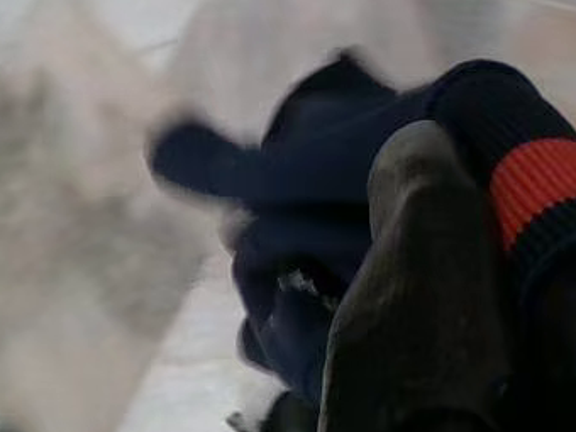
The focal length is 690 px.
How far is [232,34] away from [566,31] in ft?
1.16

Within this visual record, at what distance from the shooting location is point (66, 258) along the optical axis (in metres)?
0.71

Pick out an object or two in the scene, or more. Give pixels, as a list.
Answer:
- dark blue sock [334, 205]

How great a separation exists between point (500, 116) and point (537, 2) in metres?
0.69

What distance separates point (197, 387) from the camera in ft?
2.19

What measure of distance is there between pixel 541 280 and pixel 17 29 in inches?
32.07

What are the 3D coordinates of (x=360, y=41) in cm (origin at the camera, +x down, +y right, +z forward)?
(-18.3, 7.7, 70.6)

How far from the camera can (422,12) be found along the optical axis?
0.70 meters

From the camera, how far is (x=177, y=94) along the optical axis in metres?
0.72

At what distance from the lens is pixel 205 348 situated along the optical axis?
67.2 centimetres

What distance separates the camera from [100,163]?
0.72 m

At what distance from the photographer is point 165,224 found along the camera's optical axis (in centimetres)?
69.8

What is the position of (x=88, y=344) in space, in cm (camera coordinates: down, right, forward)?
(12.0, -18.5, 68.9)

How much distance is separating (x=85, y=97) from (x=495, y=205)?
2.367 ft

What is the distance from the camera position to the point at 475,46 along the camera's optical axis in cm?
68.8
